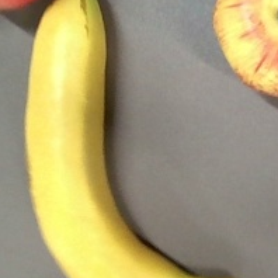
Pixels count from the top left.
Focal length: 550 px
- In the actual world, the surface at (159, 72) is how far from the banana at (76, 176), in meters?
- about 0.075 meters
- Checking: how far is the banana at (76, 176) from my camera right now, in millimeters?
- about 295 millimeters
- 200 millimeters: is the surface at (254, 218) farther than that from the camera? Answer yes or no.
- yes
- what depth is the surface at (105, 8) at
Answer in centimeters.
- about 32.1 centimeters
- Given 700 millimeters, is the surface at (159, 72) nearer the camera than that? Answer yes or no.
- yes
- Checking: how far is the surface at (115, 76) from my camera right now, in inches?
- about 12.7 inches
